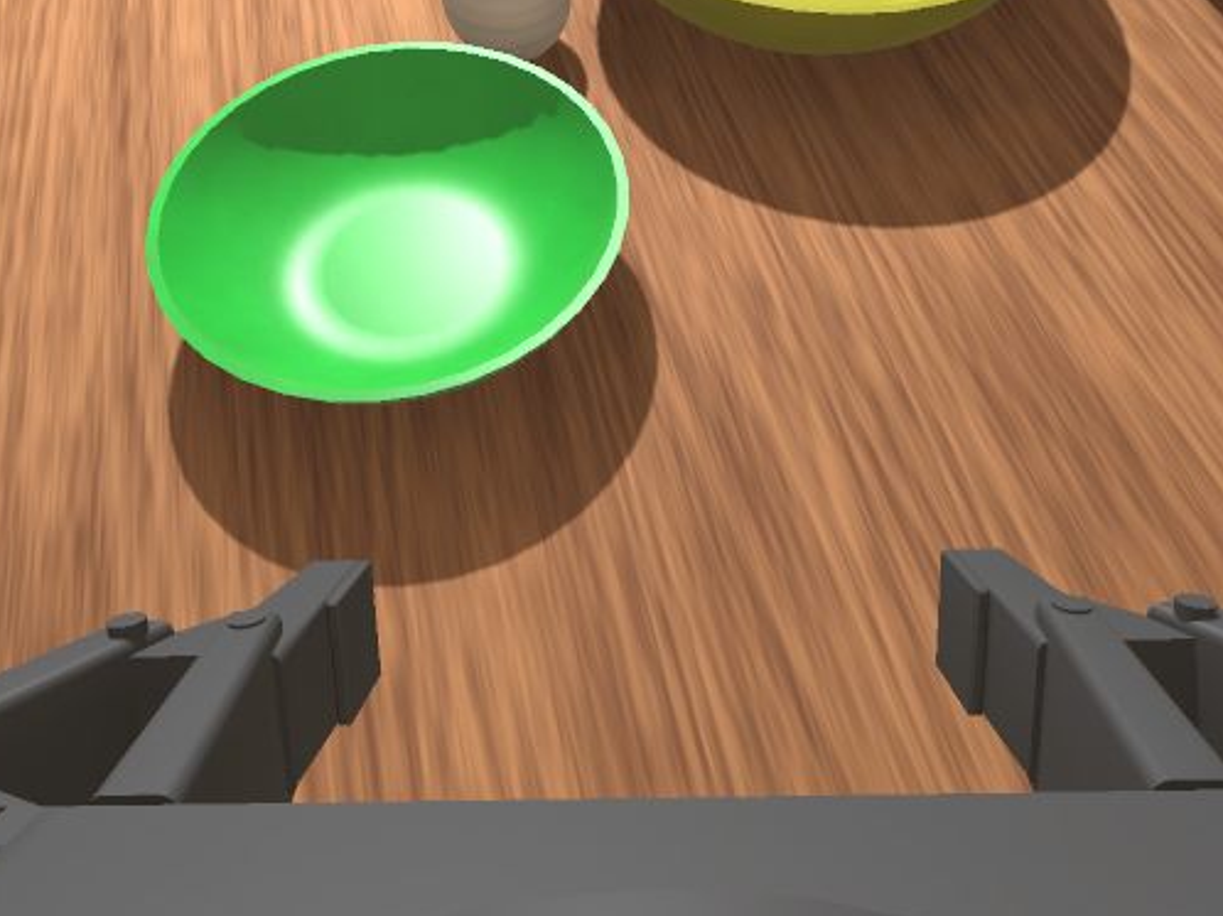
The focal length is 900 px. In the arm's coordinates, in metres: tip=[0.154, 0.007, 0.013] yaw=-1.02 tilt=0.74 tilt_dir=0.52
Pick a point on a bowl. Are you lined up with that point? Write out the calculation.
Bowl: pixel (386, 222)
Where the gripper would land if lowered vertically: (649, 711)
Offset right in the image ≈ -0.077 m
Offset up in the image ≈ 0.144 m
Image right, in the arm's axes = (cos(yaw), sin(yaw)) = (cos(-1.02), sin(-1.02)) = (0.523, -0.852)
Image up, in the arm's axes = (-sin(yaw), cos(yaw)) = (0.852, 0.523)
Move = offset right × image right + offset up × image up = -0.077 × (0.523, -0.852) + 0.144 × (0.852, 0.523) = (0.082, 0.141) m
New position = tip + move = (0.154, 0.007) + (0.082, 0.141) = (0.236, 0.148) m
Distance to move = √(0.082² + 0.141²) = 0.163 m
Lined up (within 0.02 m)? 0.163 ≥ 0.02, so no
